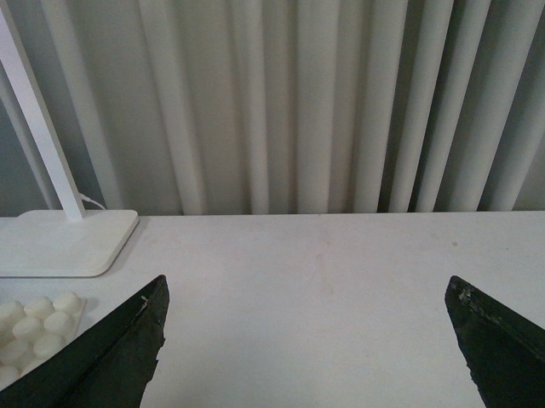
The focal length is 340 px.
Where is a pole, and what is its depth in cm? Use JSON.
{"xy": [38, 127], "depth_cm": 46.3}
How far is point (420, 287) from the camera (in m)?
0.438
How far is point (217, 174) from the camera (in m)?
0.634
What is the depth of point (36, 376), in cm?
6.2
